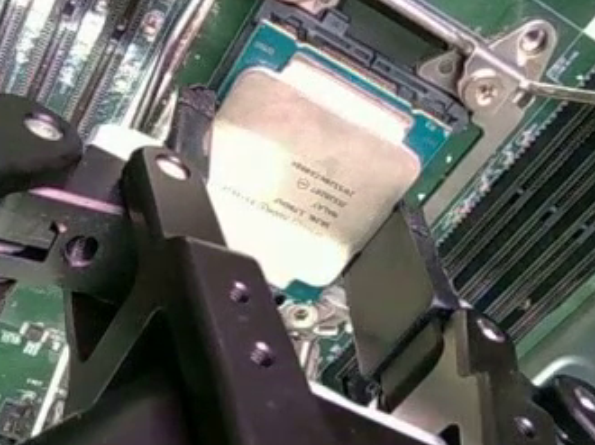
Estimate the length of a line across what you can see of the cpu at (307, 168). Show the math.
True size ~ 4.3 cm
Endpoints: (219, 112), (384, 218)
Size in pixels = sqrt((384 - 219)**2 + (218 - 112)**2) = 196 px
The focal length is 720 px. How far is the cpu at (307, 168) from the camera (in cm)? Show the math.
Depth = focal length * true size / size in pixels = 720 * 4.3 / 196 = 15.8 cm
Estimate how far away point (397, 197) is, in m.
0.152
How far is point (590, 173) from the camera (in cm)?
16.1
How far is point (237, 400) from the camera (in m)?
0.070
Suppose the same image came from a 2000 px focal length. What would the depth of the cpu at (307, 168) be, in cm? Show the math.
Depth = focal length * true size / size in pixels = 2000 * 4.3 / 196 = 43.9 cm
